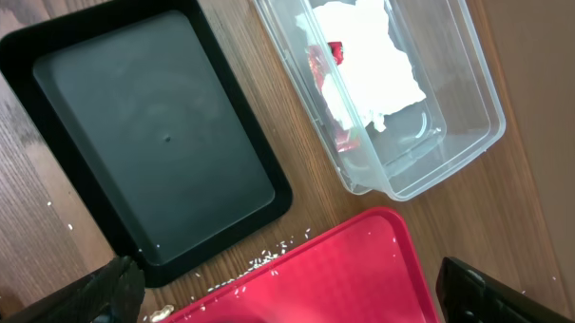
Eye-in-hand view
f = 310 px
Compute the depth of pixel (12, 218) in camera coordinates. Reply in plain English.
Pixel (12, 218) sits 12.0 in from the camera.
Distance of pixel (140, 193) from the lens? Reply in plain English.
Measured from the camera, pixel (140, 193) is 13.2 in away.
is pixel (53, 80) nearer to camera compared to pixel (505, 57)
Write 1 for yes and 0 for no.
1
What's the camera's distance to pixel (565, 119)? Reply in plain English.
From the lens, pixel (565, 119) is about 21.6 in away.
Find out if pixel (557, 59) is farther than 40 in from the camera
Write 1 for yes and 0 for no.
0
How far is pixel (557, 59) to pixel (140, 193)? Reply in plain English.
The Euclidean distance from pixel (557, 59) to pixel (140, 193) measures 27.9 in.
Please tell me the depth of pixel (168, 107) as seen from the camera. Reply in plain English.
The range from the camera to pixel (168, 107) is 13.6 in.
